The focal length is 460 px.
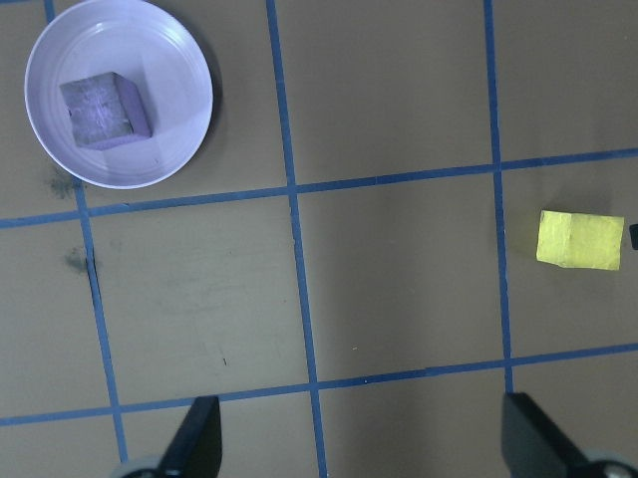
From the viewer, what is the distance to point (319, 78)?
52.1cm

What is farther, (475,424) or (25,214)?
(475,424)

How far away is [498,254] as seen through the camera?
21.66 inches

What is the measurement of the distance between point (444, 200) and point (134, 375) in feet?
1.393

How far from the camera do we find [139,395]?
1.822 ft

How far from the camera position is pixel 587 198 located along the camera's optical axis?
54.5 cm

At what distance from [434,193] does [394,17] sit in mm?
203

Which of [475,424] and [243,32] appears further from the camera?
[475,424]

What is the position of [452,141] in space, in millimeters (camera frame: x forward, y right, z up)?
(533, 147, 109)

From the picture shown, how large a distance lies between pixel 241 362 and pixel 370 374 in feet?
0.514

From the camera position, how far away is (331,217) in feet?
1.769

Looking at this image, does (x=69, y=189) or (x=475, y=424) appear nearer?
(x=69, y=189)

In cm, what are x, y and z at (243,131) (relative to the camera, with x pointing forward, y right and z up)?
(52.5, -9.2, 11.9)

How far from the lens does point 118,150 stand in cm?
51.9

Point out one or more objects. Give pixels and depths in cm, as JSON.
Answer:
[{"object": "purple block", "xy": [105, 111], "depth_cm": 45.8}]

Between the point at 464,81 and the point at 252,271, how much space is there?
328 mm

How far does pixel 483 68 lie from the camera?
20.68 inches

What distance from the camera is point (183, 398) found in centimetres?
55.8
